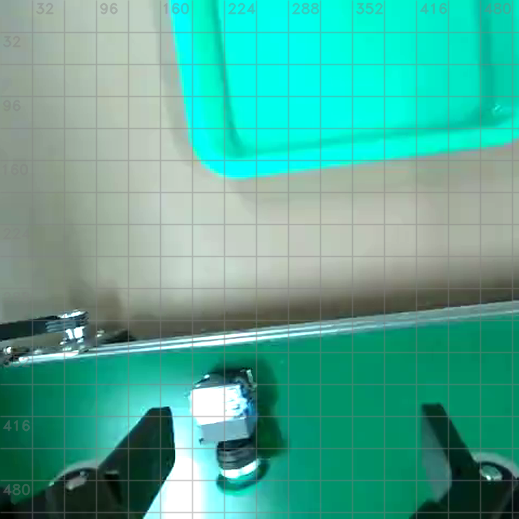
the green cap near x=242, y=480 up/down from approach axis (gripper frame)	116 mm down
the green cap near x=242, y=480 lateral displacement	49 mm left
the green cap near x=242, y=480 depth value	294 mm
